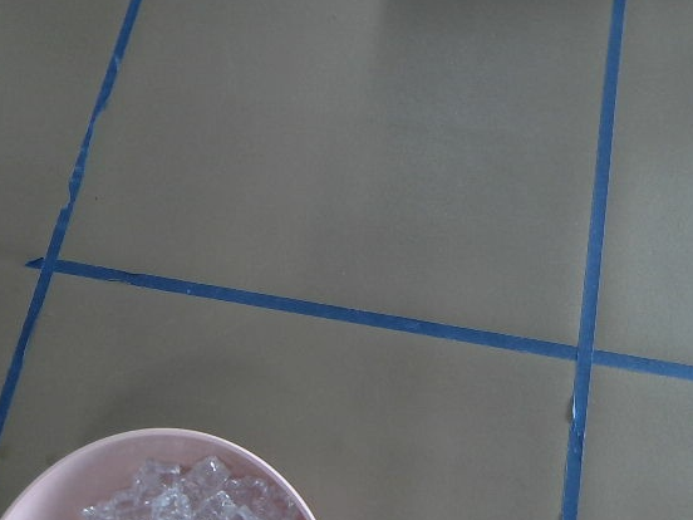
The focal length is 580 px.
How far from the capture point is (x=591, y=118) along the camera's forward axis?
0.441 meters

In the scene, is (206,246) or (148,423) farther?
(206,246)

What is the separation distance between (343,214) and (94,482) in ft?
0.793

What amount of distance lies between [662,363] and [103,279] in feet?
1.341

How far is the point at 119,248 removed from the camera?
452 mm

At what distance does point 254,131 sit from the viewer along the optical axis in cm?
46.6

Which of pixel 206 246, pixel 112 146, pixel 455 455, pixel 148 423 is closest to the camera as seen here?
pixel 455 455

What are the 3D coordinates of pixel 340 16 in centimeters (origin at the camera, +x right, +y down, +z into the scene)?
(-0.5, -20.2, 48.5)

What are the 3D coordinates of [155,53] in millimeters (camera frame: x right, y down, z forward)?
(-160, -173, 493)

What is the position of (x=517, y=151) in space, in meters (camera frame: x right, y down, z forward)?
(0.131, -0.083, 0.440)

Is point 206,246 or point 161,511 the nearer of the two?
point 161,511

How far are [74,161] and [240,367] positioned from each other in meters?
0.218

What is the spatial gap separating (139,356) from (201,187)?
135 mm

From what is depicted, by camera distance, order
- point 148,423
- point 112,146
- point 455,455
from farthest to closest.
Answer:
point 112,146, point 148,423, point 455,455

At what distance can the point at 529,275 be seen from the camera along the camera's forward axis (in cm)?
41.5

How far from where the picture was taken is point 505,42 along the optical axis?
464 mm

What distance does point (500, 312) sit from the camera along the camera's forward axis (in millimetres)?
411

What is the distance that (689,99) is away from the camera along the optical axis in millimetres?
437

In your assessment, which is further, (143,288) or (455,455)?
(143,288)

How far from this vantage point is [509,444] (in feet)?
1.273

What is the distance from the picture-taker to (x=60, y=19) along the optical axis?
0.511 meters

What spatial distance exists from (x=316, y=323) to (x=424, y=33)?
252 millimetres

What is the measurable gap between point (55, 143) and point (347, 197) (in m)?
0.243
